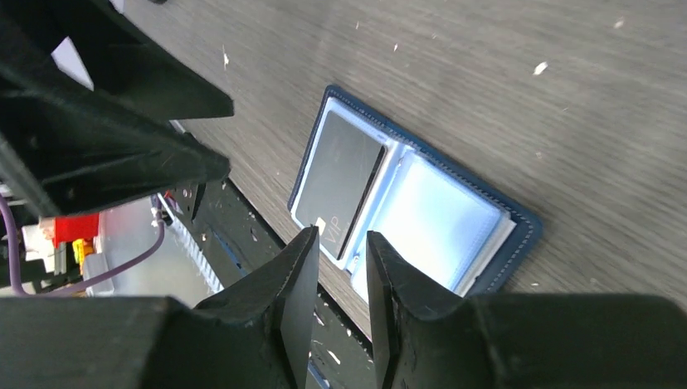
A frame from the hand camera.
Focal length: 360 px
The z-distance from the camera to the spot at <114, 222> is 66.8cm.
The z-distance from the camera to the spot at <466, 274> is 17.4cm.
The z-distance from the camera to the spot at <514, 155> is 16.5cm.
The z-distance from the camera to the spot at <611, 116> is 13.8cm.
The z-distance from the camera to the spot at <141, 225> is 55.3cm.
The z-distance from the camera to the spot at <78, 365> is 3.0cm.
